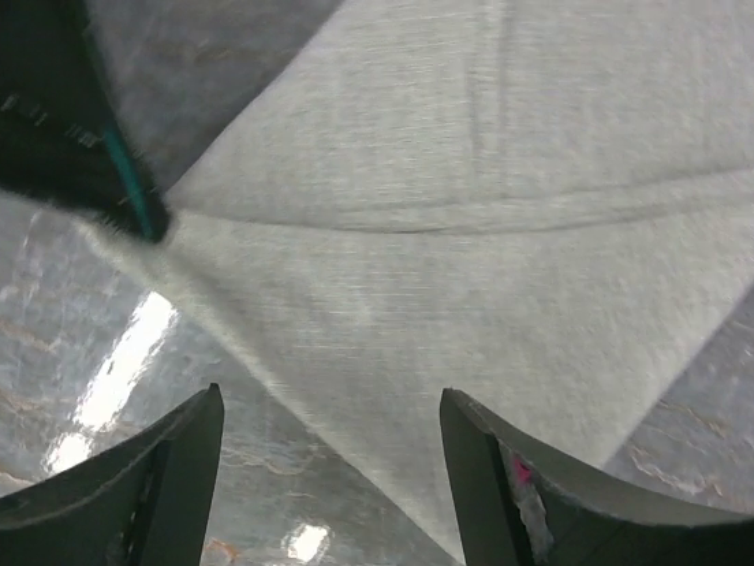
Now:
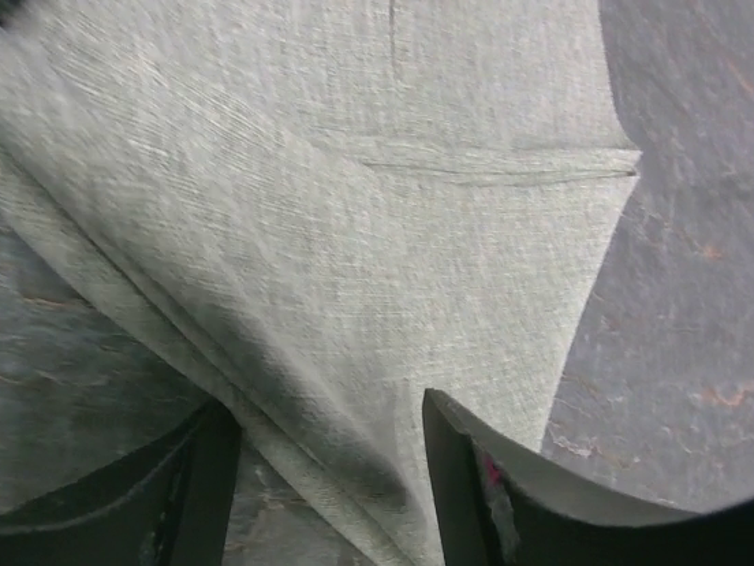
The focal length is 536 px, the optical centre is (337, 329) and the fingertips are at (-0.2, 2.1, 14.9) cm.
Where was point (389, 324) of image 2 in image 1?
[431, 353]
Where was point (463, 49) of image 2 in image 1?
[567, 99]
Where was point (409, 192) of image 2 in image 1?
[474, 247]
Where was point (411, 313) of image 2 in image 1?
[456, 345]
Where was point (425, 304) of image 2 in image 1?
[475, 337]
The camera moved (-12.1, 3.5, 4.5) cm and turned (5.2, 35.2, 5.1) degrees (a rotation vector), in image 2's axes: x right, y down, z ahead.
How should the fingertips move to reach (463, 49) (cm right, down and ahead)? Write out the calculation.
Match in image 1: (567, 99)
Lens distortion: small
With the camera's turn undone = (567, 99) rotated by (-5.2, -35.2, -5.1) degrees = (204, 162)
Shift in x = 204 - 463 = -259 px
Pixels from centre = 204 - 337 = -133 px
Depth = (focal length * move right - pixels from centre * move ahead) / shift = (536 * (-12.1) - (-133) * 4.5) / (-259) = (-6485.6 - (-598.5)) / (-259) = -5887.1 / (-259) = 22.7 cm
Right of the camera: about 5.4 cm
Down from the camera: about -12.0 cm
Offset = (right, down, depth) - fingertips = (5.4, -12.0, 22.7) - (-0.2, 2.1, 14.9) = (5.6, -14.1, 7.8) cm
Between the fingers? no
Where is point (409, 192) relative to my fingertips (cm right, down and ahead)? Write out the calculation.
Match in image 1: (474, 247)
Lens distortion: small
With the camera's turn undone = (474, 247) rotated by (-5.2, -35.2, -5.1) degrees = (127, 299)
Shift in x = 127 - 409 = -282 px
Pixels from centre = 127 - 337 = -210 px
Depth = (focal length * move right - pixels from centre * move ahead) / shift = (536 * (-12.1) - (-210) * 4.5) / (-282) = (-6485.6 - (-945)) / (-282) = -5540.6 / (-282) = 19.6 cm
Right of the camera = (x - centre x) * depth / focal length = (409 - 337) * 19.6 / 536 = 2.6 cm
Down from the camera = (y - centre y) * depth / focal length = (192 - 329) * 19.6 / 536 = -5.0 cm
Offset = (right, down, depth) - fingertips = (2.6, -5.0, 19.6) - (-0.2, 2.1, 14.9) = (2.8, -7.1, 4.7) cm
Between the fingers? no
